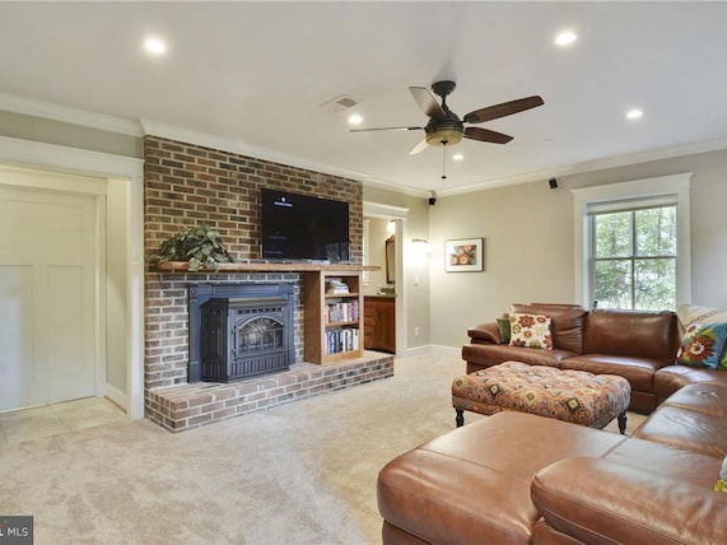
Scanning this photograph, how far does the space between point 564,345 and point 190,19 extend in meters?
4.16

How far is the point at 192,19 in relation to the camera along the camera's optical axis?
6.93 feet

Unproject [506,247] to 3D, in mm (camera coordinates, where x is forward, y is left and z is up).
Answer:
(5775, -1914, 334)

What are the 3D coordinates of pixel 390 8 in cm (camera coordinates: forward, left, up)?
(206, -13, 128)

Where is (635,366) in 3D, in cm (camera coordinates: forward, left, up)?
(350, -220, -76)

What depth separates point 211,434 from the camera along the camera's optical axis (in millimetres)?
3128

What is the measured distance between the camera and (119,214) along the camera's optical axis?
3837mm

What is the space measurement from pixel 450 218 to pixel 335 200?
2120 mm

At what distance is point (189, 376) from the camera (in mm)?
3728

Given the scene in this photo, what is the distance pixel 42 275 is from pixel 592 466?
15.1 ft

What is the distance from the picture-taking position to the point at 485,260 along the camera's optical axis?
5977 millimetres

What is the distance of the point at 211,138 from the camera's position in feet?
12.8

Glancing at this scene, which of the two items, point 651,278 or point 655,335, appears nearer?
point 655,335

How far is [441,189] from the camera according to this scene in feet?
20.9

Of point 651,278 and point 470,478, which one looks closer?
point 470,478

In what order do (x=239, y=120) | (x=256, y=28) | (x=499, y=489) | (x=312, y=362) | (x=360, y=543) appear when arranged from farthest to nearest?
(x=312, y=362) > (x=239, y=120) > (x=256, y=28) > (x=360, y=543) > (x=499, y=489)

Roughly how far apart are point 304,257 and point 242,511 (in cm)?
284

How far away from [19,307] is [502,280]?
213 inches

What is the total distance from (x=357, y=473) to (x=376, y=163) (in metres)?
3.39

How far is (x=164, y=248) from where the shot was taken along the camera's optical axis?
11.4ft

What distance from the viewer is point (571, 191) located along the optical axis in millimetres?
5193

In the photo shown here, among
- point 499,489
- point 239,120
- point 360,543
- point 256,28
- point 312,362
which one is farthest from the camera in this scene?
point 312,362

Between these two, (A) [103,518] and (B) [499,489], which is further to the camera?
(A) [103,518]
